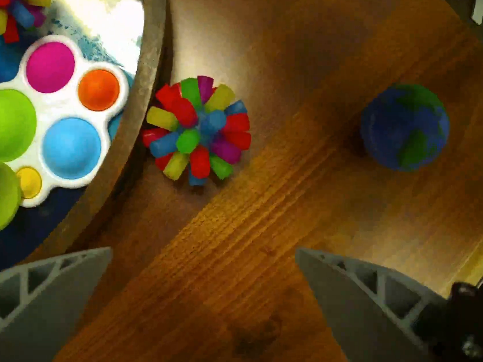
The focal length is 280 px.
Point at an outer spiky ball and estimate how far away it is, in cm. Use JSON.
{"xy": [197, 128], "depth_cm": 17.4}
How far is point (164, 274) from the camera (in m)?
0.23
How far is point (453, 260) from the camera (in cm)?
23.0
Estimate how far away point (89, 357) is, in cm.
23.1
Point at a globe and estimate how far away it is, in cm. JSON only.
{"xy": [405, 128], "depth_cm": 17.4}
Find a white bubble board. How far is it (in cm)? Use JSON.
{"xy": [49, 117], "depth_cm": 21.1}
